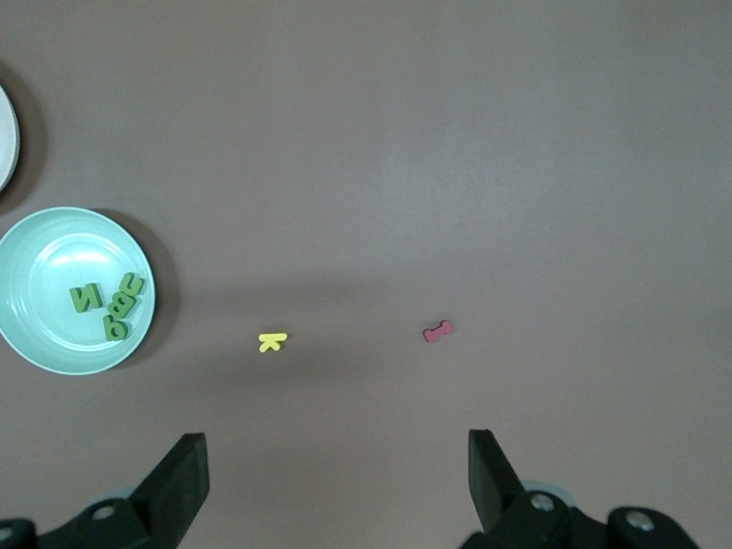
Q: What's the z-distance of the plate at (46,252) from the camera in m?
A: 0.528 m
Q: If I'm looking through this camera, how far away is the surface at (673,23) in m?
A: 0.493 m
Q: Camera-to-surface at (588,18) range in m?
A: 0.495 m
